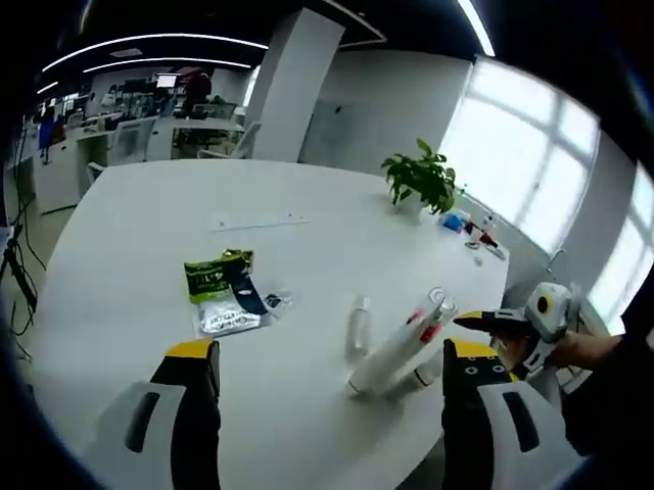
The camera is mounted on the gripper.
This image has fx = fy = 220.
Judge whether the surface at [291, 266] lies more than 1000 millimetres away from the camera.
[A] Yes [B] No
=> [B]
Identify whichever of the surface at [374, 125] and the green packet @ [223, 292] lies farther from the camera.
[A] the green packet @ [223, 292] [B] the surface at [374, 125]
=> [B]
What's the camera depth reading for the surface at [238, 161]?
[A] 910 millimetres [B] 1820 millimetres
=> [A]
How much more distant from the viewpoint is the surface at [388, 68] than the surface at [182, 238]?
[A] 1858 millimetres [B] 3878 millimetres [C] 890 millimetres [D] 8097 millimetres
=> [A]
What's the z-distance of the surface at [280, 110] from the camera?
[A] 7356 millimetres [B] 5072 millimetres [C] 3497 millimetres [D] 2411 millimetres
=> [D]
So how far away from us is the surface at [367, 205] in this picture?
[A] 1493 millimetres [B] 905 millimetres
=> [B]
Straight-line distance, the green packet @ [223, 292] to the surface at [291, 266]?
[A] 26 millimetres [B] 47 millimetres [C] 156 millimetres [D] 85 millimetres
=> [C]
